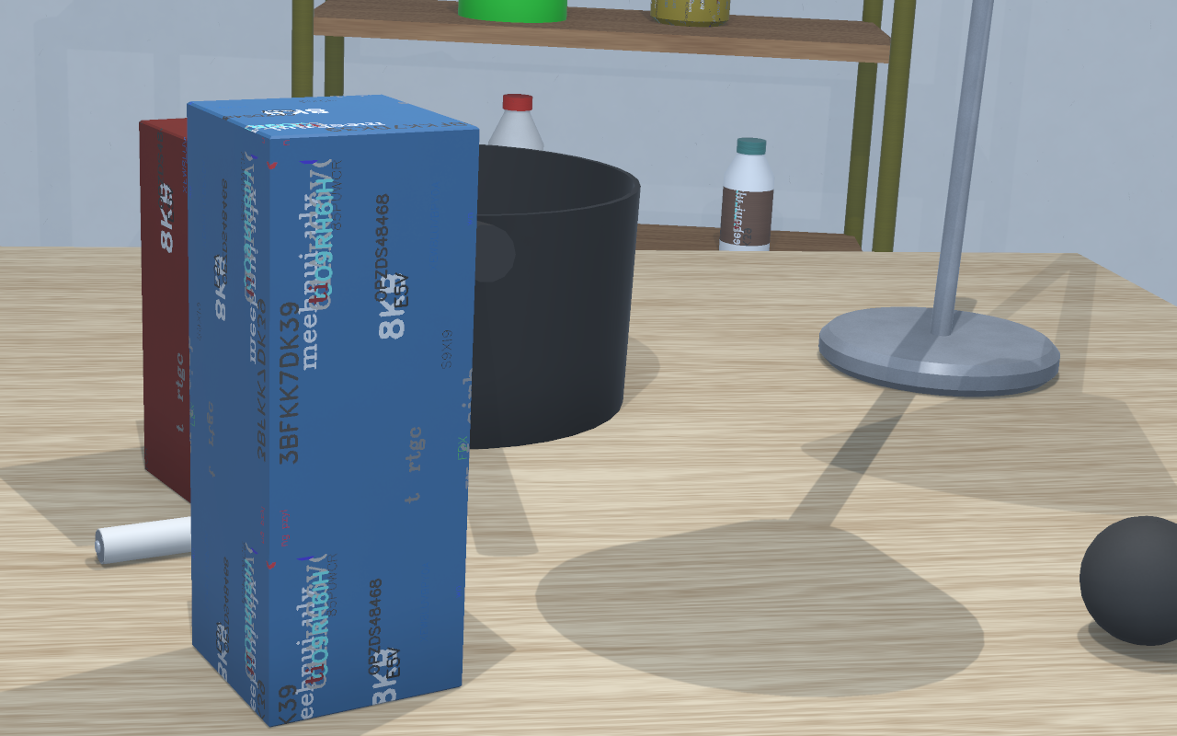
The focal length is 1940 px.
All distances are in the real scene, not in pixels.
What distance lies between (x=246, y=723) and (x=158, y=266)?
10.30 inches

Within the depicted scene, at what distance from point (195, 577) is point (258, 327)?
0.12 meters

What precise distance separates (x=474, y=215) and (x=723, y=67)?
9.293 feet

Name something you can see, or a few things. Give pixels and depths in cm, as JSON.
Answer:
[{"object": "box", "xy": [329, 397], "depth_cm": 62.4}, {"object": "ball", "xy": [1133, 580], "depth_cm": 72.1}]

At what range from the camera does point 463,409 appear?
25.66 inches

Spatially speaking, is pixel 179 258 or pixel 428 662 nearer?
pixel 428 662

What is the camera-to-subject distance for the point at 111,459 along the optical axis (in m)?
0.89

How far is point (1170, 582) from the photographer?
2.357 feet

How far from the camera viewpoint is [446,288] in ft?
2.09

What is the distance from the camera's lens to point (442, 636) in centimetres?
67.1

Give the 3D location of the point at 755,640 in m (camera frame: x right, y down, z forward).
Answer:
(0.063, 0.103, 0.732)

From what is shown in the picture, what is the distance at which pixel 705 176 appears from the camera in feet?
11.37

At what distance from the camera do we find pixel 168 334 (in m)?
0.84

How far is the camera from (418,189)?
621 mm

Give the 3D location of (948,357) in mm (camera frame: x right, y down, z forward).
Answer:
(198, -6, 1067)

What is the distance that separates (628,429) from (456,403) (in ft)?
1.09

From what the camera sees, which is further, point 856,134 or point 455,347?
point 856,134

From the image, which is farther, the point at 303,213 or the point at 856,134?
the point at 856,134
